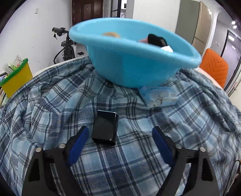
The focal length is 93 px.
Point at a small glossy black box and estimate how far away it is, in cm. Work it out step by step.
Location: (105, 126)
Opposite edges: (93, 125), (117, 129)
Span in the image = sqrt((117 - 93)**2 + (129 - 125)**2) = 24 px
Actual span ~ 3.1 cm
Distance from the camera = focal length * actual span / span in the image = 93 * 3.1 / 24 = 12.0 cm
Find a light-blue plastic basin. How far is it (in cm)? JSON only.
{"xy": [132, 65], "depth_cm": 12.1}
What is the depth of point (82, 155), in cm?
10.7
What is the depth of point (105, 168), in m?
0.099
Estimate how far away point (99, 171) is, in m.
0.096
